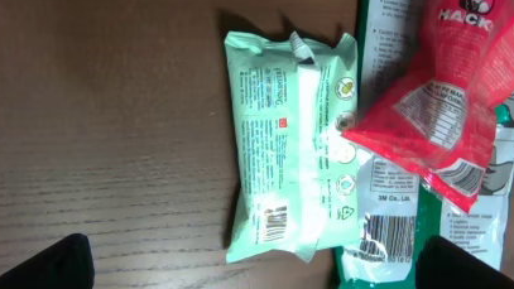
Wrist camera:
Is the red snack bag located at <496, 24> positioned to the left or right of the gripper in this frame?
right
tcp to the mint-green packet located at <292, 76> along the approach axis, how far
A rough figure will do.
137mm
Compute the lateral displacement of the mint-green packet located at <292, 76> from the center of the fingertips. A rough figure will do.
22mm to the right
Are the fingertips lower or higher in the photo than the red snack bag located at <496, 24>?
lower
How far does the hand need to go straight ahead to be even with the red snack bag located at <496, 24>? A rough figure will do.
142mm
